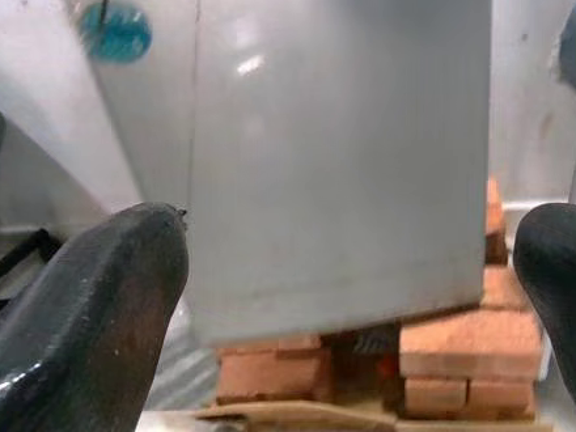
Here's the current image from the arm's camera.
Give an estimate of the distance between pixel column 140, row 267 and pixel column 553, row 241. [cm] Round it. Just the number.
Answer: 7
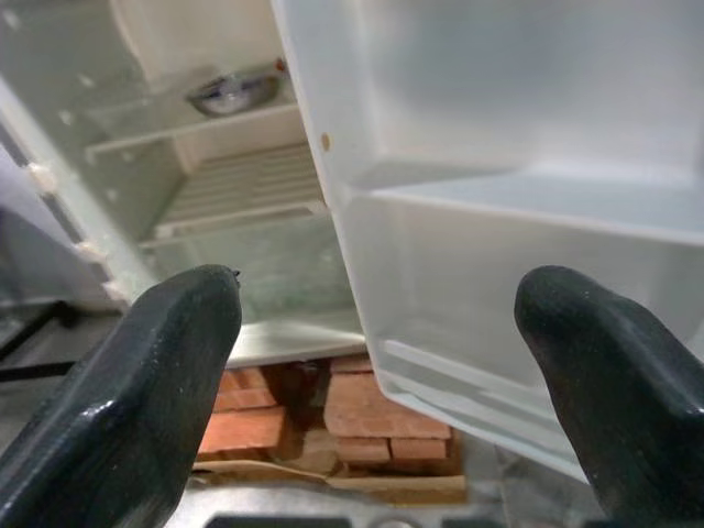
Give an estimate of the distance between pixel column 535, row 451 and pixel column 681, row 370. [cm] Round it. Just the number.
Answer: 52
